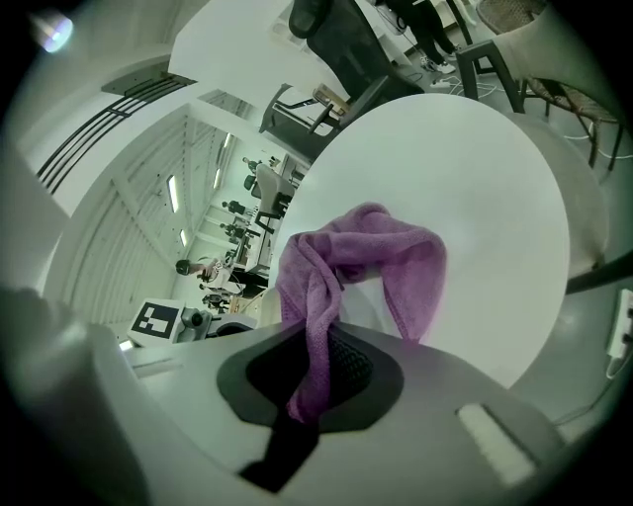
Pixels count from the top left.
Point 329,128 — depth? Its depth is about 63.2 inches.
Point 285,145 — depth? Its depth is about 87.1 inches.
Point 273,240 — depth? Its depth is about 49.8 inches.
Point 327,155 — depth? Its depth is about 12.5 inches.
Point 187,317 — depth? Its depth is about 5.7 inches.
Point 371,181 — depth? Its depth is about 7.1 inches.
